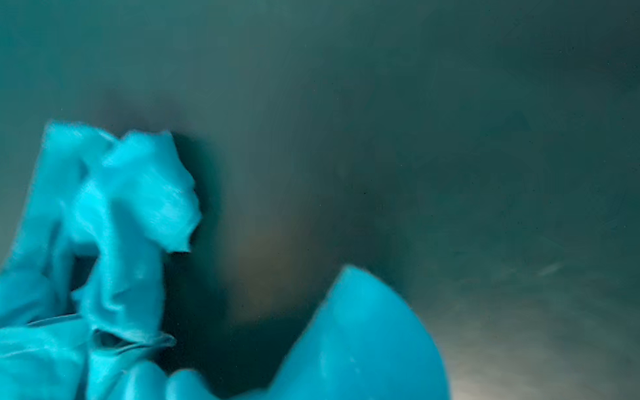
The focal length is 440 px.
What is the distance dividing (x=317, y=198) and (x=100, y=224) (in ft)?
0.43

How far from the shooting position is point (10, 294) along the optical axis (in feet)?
0.83

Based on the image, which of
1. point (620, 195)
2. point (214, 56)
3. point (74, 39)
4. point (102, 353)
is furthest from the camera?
point (74, 39)

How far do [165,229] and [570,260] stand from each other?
0.19 metres

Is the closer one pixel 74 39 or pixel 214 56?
pixel 214 56

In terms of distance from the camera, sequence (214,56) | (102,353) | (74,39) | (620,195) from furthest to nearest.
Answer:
(74,39)
(214,56)
(102,353)
(620,195)

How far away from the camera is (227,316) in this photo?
0.26 metres

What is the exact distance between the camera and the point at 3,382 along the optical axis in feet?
0.74

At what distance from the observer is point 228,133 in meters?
0.26

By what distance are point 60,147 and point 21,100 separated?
150 millimetres

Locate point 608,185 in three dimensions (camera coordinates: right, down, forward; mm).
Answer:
(97, -4, 187)

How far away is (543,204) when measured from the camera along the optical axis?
19.5 cm

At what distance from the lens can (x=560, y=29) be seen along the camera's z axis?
0.631 feet

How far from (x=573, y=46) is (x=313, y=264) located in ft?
0.43

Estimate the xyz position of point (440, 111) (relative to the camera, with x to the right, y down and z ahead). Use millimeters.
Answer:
(48, -35, 210)

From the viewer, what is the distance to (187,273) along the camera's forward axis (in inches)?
10.87

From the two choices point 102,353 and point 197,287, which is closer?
point 102,353

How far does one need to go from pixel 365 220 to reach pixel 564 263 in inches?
3.01

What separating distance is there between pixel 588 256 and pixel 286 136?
0.14m

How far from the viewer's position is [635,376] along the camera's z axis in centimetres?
18.4

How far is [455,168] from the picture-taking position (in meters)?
0.21

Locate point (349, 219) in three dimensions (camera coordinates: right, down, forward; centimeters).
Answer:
(1.2, 0.9, 22.8)

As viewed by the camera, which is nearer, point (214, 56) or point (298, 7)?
point (298, 7)
